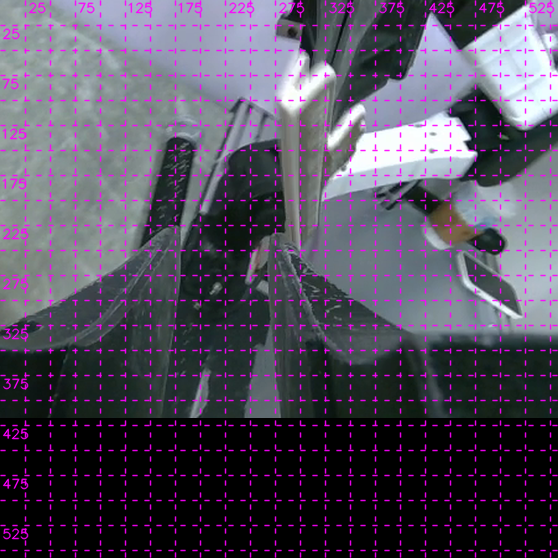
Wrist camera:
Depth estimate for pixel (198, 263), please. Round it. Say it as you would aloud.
Fifty-four centimetres
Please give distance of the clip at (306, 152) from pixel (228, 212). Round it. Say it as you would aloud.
Forty centimetres
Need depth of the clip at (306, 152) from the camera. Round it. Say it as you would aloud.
Fifteen centimetres
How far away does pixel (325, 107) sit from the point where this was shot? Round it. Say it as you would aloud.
Fourteen centimetres
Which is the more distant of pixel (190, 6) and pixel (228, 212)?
Pixel (190, 6)
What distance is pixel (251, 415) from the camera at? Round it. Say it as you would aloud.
Forty-eight centimetres
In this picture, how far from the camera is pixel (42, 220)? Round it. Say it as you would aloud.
Forty-eight centimetres
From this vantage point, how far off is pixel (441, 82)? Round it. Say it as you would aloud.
Seventy-four centimetres
